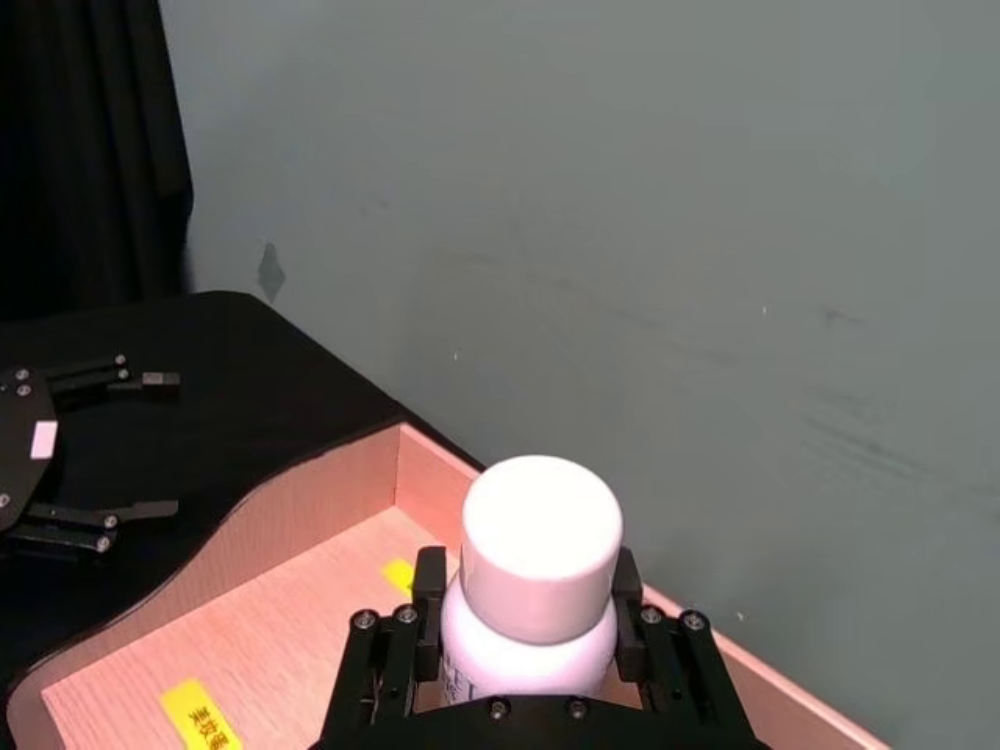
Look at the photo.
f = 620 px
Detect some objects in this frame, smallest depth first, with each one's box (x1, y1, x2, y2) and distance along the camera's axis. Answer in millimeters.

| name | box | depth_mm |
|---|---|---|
| wooden box | [8, 425, 886, 750] | 272 |
| black curtain | [0, 0, 192, 320] | 791 |

